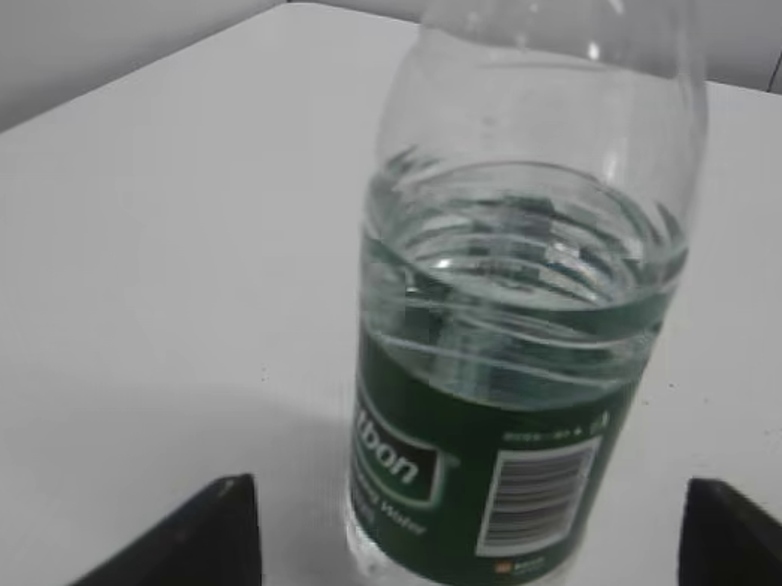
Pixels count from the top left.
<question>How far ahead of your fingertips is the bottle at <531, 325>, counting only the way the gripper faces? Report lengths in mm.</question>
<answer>14mm</answer>
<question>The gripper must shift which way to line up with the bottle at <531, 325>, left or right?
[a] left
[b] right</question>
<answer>[b] right</answer>
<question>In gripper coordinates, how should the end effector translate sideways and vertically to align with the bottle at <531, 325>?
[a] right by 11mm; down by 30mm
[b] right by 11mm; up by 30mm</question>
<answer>[b] right by 11mm; up by 30mm</answer>
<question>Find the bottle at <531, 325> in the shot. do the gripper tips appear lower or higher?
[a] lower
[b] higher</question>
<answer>[a] lower</answer>
